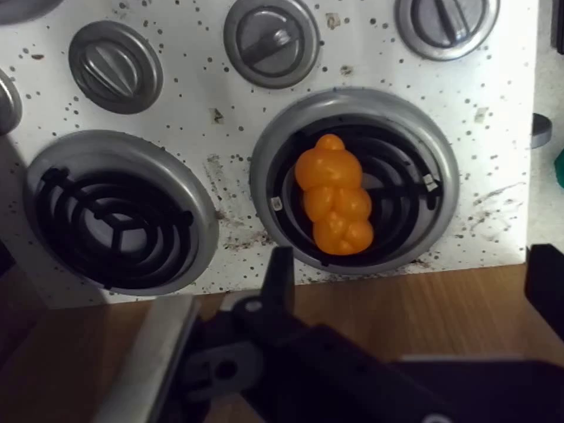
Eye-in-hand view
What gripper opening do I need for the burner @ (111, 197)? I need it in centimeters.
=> 10.6 cm
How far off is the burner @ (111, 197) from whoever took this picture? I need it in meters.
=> 0.291 m
